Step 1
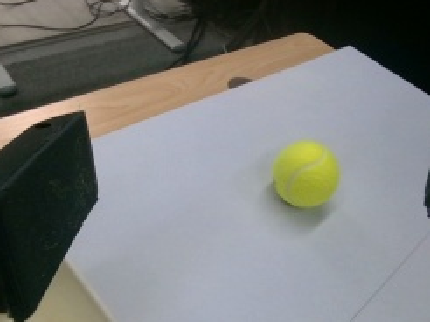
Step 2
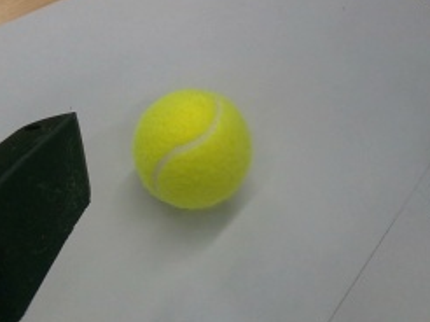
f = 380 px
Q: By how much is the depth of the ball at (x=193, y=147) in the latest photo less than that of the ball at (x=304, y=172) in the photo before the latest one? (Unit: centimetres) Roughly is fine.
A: 17 cm
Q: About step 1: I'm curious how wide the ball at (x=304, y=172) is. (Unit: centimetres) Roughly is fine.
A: approximately 6 cm
